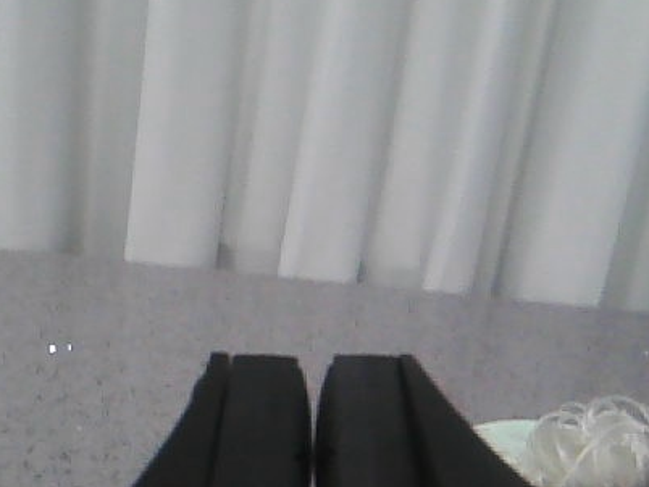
Range to the spot at x=464, y=137?
(a) 310.1 cm (b) 73.6 cm (c) 151.1 cm (d) 636.2 cm
(b) 73.6 cm
What's the 3D distance the spot at x=176, y=316 to the spot at x=464, y=137?
(a) 58.5 cm (b) 30.9 cm (c) 16.3 cm (d) 110.8 cm
(b) 30.9 cm
Tell me the distance between the spot at x=510, y=239 and the spot at x=339, y=68.
(a) 13.1 cm (b) 6.7 cm (c) 25.8 cm
(c) 25.8 cm
In this picture, how far from the camera is the spot at x=598, y=131?
(a) 122.8 cm (b) 74.8 cm
(b) 74.8 cm
Which of these is closer to the viewer: the spot at x=339, y=68 or the spot at x=510, y=455?
(a) the spot at x=510, y=455 (b) the spot at x=339, y=68
(a) the spot at x=510, y=455
Which is farther from the spot the photo was taken from, the spot at x=247, y=203 or the spot at x=176, y=316?
(a) the spot at x=247, y=203 (b) the spot at x=176, y=316
(a) the spot at x=247, y=203
Compute the depth of the spot at x=510, y=239 in camera coordinates.
(a) 81.2 cm (b) 121.5 cm
(a) 81.2 cm
